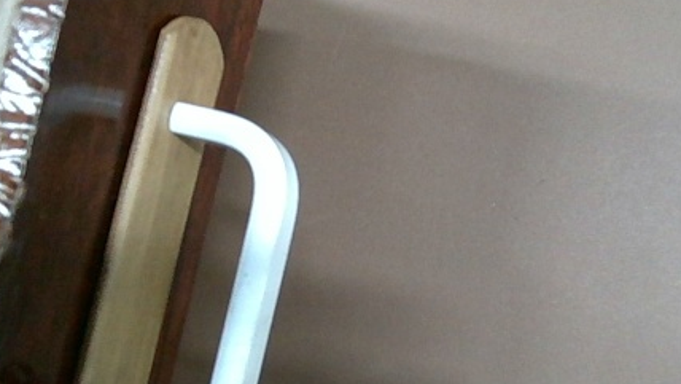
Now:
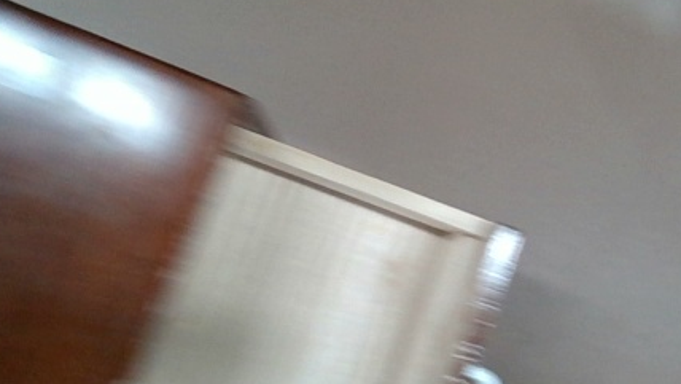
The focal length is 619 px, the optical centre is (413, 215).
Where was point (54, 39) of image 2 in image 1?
out of view
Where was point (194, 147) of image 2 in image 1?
out of view
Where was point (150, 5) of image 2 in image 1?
out of view
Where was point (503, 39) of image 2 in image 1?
out of view
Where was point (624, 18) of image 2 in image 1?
out of view
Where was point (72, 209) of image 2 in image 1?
out of view
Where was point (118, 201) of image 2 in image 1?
out of view
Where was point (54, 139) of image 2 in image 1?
out of view
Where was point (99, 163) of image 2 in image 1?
out of view
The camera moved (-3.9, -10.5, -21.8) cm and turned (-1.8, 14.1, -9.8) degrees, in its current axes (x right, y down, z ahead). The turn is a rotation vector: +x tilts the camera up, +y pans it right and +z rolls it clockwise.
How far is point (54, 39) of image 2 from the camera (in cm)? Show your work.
Match in image 1: out of view, so can't triangulate
Depth ≈ 27.6 cm
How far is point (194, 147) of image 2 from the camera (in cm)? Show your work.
Match in image 1: out of view, so can't triangulate
Depth ≈ 28.0 cm
